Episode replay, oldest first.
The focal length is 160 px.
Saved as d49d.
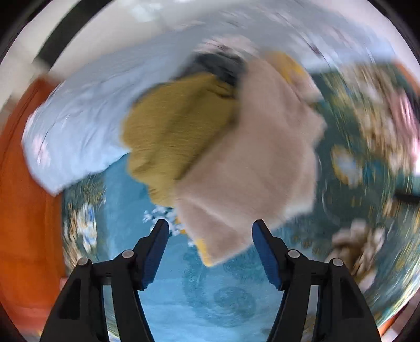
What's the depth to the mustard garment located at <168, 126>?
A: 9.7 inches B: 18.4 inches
A
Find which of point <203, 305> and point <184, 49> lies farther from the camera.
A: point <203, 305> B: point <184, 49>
B
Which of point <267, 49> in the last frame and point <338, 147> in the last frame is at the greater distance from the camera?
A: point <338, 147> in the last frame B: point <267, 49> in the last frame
B
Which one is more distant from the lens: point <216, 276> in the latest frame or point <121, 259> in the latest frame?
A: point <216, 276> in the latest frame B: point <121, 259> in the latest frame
A
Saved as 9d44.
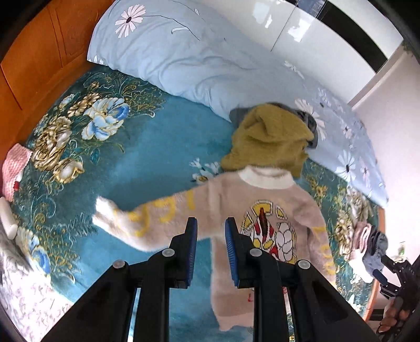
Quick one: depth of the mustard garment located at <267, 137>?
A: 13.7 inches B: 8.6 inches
A
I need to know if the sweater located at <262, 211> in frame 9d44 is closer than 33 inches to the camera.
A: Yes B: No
A
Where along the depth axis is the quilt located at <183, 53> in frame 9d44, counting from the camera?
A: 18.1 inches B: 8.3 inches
A
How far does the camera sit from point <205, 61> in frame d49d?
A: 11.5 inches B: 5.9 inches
A
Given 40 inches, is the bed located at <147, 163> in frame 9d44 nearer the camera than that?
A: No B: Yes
B
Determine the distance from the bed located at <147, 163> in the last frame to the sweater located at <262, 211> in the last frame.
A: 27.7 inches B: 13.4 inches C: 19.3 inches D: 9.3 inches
B
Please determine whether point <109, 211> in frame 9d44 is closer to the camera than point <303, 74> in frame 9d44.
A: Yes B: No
A
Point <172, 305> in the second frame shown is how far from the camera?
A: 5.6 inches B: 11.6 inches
B
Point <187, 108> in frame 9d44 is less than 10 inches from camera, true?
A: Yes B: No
B
